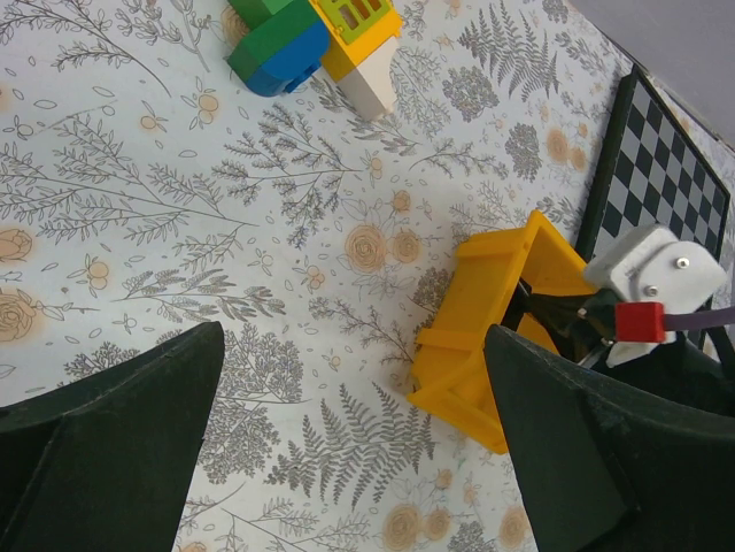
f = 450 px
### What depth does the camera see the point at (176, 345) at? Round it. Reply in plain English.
It's 12 cm away.

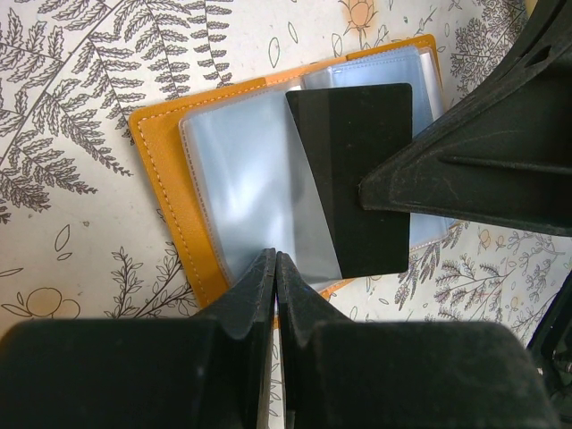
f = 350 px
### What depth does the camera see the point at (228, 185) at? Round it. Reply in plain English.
It's 14 cm away.

